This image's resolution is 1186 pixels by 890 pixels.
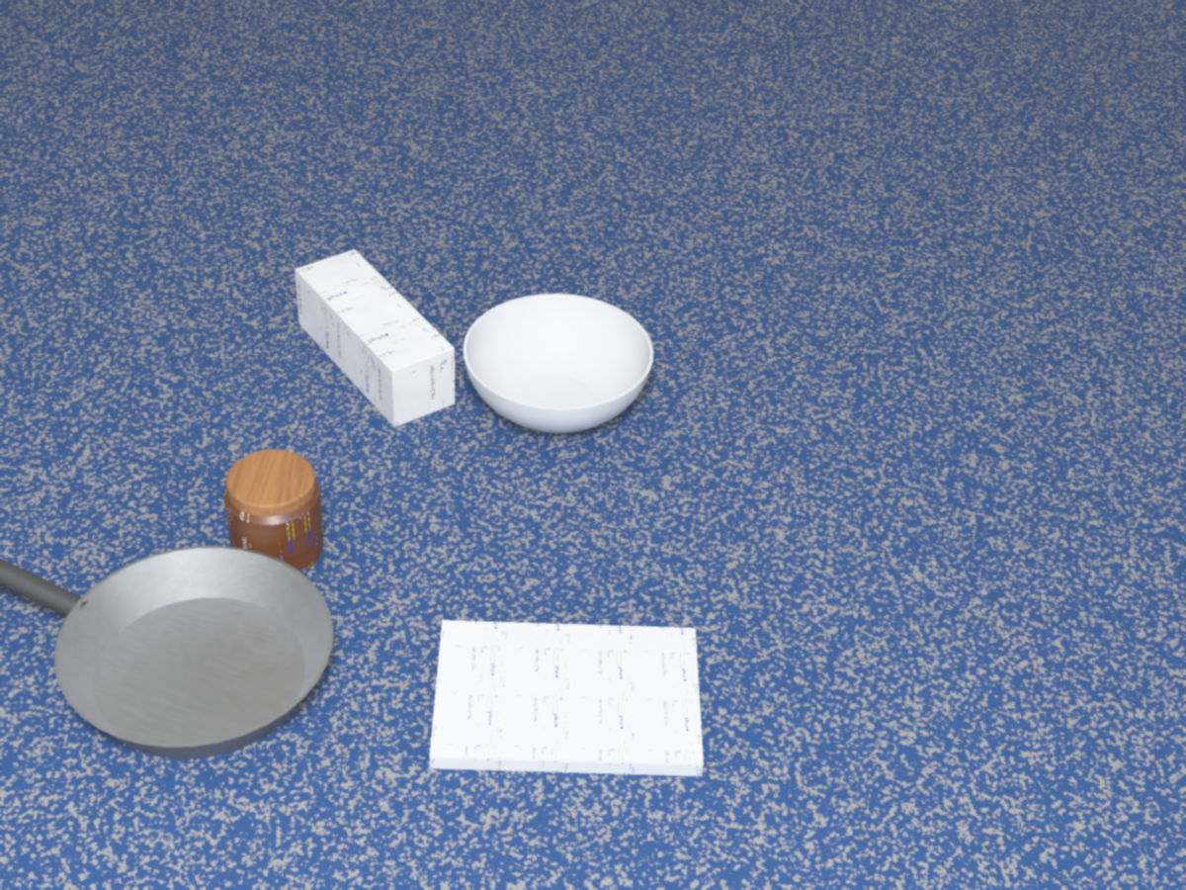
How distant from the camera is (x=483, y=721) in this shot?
4.984 feet

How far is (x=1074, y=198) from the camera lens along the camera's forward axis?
2.240m

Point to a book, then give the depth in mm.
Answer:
(567, 699), 1542 mm

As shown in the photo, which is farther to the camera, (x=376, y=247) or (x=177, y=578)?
(x=376, y=247)

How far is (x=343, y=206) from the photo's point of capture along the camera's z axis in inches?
84.78

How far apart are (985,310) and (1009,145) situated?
0.388 m

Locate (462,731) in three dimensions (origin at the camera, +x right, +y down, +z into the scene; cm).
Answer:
(-11.3, 24.7, 151.0)

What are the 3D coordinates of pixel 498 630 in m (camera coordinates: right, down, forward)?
(-0.086, 0.170, 1.602)

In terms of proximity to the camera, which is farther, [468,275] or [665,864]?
[468,275]

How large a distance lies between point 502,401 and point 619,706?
0.381 m

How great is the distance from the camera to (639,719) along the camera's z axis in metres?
1.528

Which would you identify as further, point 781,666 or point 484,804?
point 781,666

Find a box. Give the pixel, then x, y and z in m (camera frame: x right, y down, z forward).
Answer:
(376, 337), at (-0.227, -0.112, 1.829)

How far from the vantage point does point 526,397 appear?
1.879 m

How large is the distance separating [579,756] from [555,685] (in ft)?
0.268

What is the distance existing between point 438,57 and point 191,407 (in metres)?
0.811

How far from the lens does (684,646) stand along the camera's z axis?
159.7 centimetres

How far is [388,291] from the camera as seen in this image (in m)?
1.893

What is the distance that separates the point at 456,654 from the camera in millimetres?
1577
